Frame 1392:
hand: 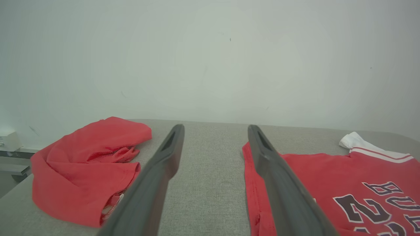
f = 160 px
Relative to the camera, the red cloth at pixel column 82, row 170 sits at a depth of 248 millimeters.
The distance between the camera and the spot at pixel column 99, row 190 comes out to 225 millimeters.
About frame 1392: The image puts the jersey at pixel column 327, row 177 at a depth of 290 millimeters.
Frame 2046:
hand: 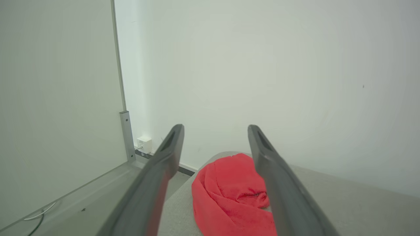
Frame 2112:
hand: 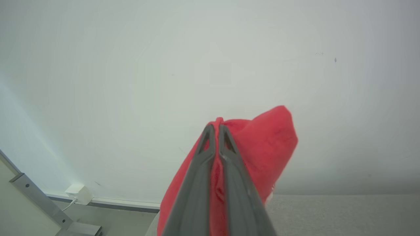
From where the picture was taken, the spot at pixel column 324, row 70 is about 324 millimeters away.
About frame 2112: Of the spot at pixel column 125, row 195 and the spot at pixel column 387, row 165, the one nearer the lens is the spot at pixel column 387, row 165.
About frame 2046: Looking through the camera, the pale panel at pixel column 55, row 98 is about 595 millimeters away.
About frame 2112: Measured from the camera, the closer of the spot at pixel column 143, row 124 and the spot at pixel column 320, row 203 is the spot at pixel column 320, row 203.
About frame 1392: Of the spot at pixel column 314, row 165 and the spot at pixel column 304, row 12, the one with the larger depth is the spot at pixel column 304, row 12.
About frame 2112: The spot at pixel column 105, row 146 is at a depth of 543 millimeters.
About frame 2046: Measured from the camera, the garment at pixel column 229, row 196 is 311 millimeters away.
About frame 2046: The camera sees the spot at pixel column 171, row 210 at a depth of 326 millimeters.
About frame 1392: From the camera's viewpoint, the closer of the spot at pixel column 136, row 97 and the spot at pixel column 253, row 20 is the spot at pixel column 253, row 20.
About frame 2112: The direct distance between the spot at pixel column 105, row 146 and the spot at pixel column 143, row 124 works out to 196 millimeters.
